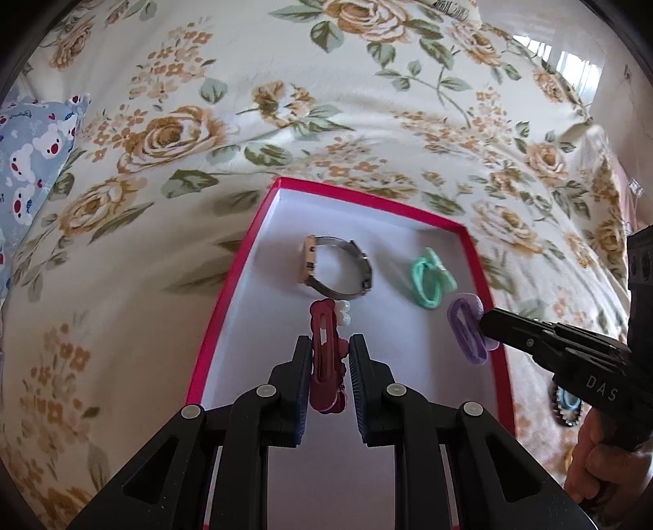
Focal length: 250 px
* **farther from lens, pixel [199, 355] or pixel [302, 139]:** pixel [302, 139]
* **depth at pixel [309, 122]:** 38.9 centimeters
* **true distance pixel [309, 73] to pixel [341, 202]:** 27.8 centimeters
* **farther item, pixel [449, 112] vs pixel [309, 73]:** pixel [449, 112]
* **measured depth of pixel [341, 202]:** 27.4 centimeters
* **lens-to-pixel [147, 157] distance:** 30.5 centimeters
